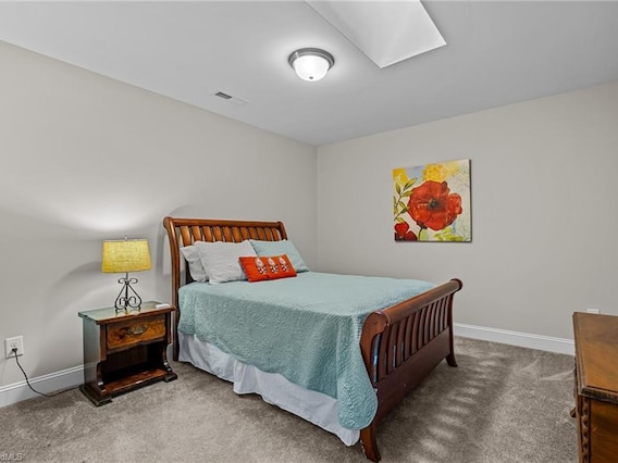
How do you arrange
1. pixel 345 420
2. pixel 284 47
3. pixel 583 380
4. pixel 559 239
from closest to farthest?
pixel 583 380
pixel 345 420
pixel 284 47
pixel 559 239

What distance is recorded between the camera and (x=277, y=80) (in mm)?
2922

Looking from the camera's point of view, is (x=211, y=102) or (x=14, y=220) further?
(x=211, y=102)

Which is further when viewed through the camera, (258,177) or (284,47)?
(258,177)

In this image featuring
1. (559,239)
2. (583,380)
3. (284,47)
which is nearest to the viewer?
(583,380)

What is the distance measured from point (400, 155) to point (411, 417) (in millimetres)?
3024

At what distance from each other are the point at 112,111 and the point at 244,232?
1.67 meters

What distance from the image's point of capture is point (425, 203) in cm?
391

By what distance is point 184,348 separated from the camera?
304cm

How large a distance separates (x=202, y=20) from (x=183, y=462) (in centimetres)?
251

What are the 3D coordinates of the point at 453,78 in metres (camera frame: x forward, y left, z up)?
(2.81, -1.24, 1.31)

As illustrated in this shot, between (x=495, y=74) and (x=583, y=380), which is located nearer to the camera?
(x=583, y=380)

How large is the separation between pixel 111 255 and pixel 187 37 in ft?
5.35

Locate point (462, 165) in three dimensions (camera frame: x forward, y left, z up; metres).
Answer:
(3.64, -1.71, 0.73)

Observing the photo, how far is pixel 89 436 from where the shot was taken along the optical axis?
1.98 metres

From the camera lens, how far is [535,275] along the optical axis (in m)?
3.23

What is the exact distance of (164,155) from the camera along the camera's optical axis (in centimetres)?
329

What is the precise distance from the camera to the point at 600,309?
9.50 feet

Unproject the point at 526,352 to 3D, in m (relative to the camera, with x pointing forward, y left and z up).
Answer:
(3.11, -2.08, -1.16)

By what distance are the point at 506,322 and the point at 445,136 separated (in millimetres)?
2138

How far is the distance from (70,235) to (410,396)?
2.83 m

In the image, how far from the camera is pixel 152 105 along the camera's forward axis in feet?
10.5

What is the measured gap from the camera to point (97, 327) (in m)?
2.41
